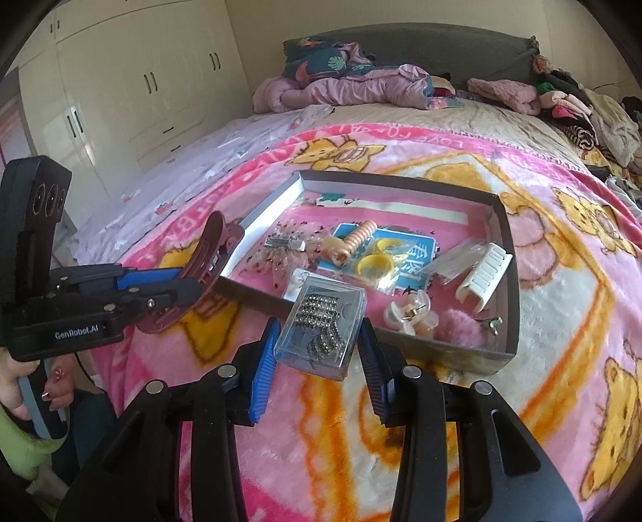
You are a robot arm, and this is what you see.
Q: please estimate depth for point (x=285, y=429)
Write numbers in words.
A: Fifteen centimetres
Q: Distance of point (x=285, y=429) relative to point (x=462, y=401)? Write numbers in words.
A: Fourteen centimetres
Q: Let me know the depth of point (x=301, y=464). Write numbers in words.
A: Thirteen centimetres
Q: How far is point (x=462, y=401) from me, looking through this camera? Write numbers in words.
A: Six centimetres
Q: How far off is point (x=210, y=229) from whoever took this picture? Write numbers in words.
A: Sixteen centimetres
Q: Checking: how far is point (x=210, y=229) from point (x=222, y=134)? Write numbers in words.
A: One hundred twenty-five centimetres
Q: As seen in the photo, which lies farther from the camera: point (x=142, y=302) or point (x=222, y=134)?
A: Point (x=222, y=134)
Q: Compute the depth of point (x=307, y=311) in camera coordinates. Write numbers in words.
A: Eleven centimetres
